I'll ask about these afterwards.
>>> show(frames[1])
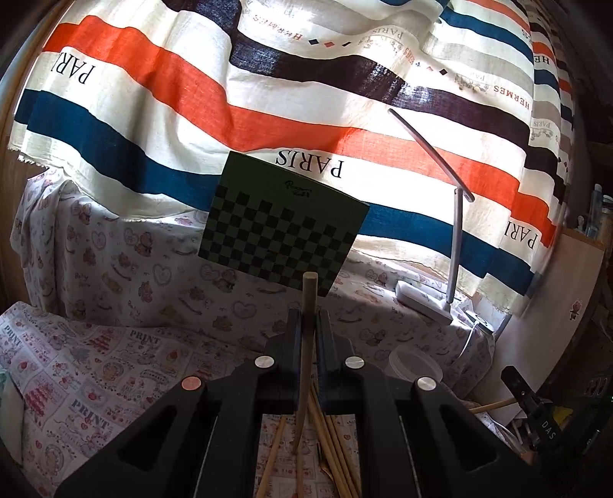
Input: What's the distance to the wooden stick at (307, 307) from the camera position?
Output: About 115 millimetres.
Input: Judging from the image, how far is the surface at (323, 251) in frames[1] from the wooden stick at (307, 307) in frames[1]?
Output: About 172 millimetres.
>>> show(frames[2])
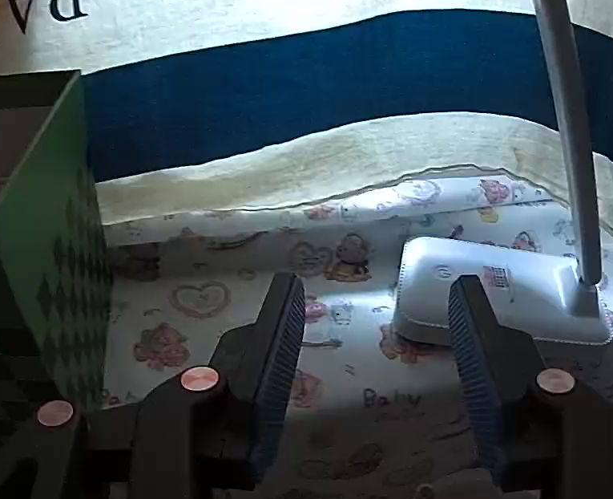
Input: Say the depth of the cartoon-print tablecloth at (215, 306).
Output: About 284 millimetres.
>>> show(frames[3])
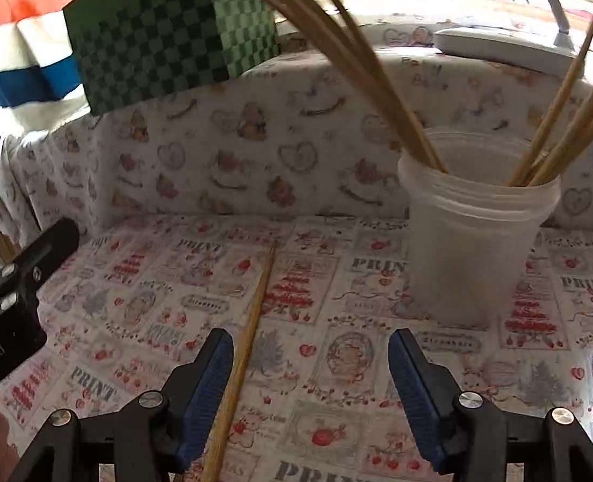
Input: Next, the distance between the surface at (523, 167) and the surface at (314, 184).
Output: About 184 millimetres.
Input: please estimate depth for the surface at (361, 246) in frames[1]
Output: About 443 millimetres.
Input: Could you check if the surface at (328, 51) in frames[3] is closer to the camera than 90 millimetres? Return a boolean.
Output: False
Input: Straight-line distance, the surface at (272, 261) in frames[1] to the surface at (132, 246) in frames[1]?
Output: About 208 millimetres.
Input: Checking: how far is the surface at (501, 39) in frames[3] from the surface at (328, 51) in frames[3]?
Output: About 164 millimetres.
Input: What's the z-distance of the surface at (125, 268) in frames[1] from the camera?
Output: About 280 millimetres.
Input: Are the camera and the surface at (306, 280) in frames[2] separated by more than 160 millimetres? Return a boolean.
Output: True
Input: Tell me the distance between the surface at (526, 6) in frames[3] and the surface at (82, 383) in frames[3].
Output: About 548 millimetres.
